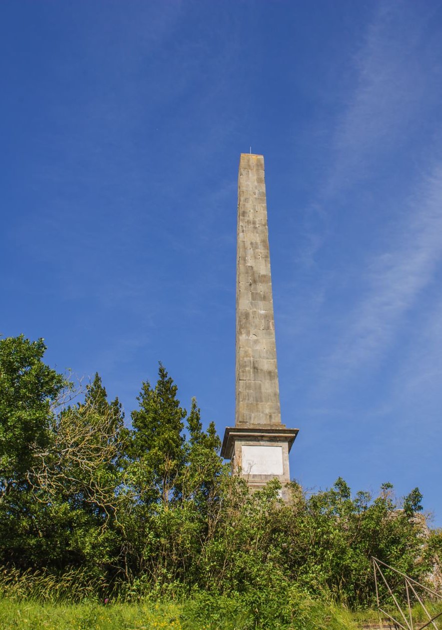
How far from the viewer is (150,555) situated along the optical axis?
9.39m

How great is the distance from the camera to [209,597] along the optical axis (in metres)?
7.95

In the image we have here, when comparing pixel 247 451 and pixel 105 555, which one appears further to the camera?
pixel 247 451

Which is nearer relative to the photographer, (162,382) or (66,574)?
(66,574)

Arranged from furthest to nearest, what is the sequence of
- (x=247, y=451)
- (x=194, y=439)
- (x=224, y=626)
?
1. (x=194, y=439)
2. (x=247, y=451)
3. (x=224, y=626)

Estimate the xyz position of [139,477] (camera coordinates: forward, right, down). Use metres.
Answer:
(10.33, -1.55, 3.08)

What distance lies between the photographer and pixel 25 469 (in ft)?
32.7

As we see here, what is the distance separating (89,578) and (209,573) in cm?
219

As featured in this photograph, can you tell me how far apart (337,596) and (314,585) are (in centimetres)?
63

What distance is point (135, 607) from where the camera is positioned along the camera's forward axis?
25.7ft

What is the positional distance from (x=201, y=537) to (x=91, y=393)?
39.1 ft

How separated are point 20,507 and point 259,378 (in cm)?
575

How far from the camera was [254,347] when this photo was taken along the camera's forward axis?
13219mm

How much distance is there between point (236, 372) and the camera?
43.1 feet

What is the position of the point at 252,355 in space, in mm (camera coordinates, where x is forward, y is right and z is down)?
(13109, 769, 985)

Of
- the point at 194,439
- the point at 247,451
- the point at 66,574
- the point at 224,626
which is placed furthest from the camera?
the point at 194,439

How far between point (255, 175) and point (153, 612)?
1213 cm

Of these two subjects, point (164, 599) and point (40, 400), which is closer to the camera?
point (164, 599)

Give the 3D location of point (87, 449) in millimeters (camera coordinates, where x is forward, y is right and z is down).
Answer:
(11148, -2728, 2748)

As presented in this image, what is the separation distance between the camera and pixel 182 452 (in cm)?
1683

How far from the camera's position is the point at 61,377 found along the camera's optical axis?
1061 cm

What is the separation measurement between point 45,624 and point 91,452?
430 cm

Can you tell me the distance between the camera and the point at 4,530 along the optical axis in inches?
387
